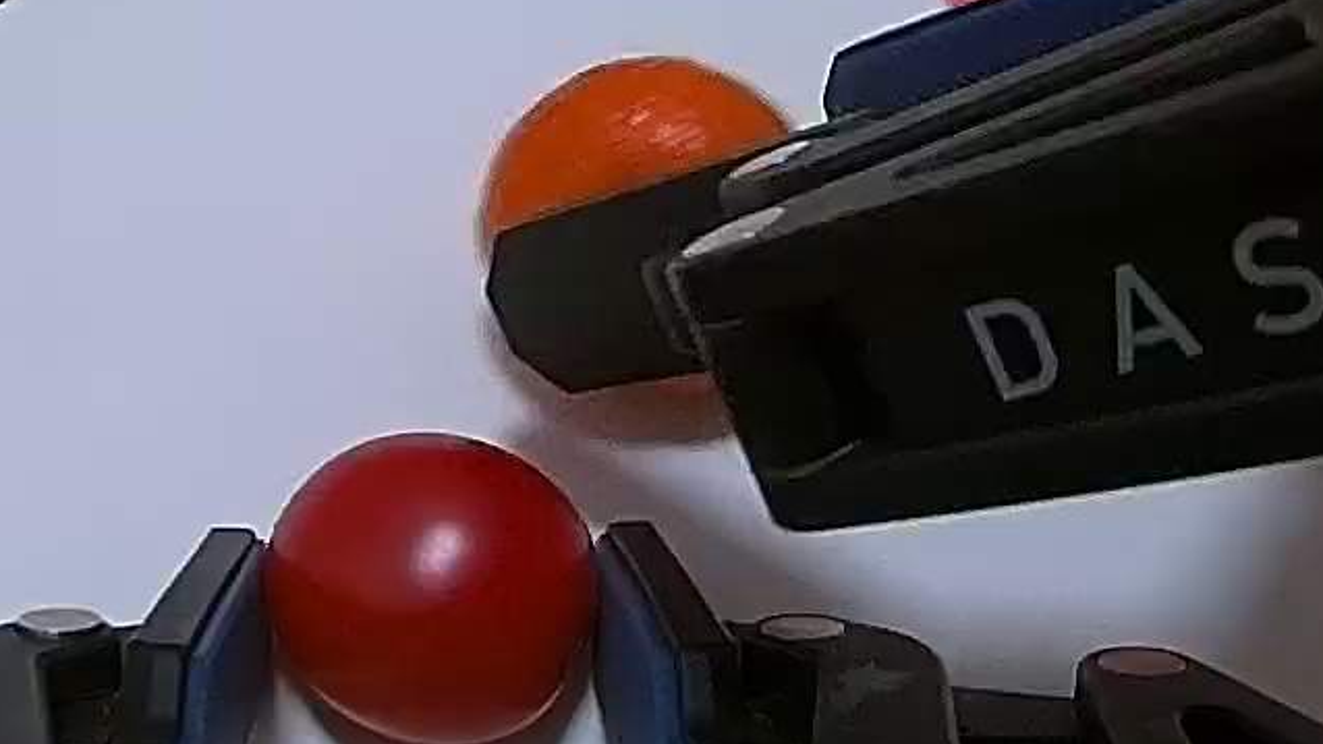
[INFO] width of the red tomato seen at (x=428, y=579) in scene: 1.2 inches
[INFO] the red tomato seen at (x=428, y=579) camera distance: 5.3 inches
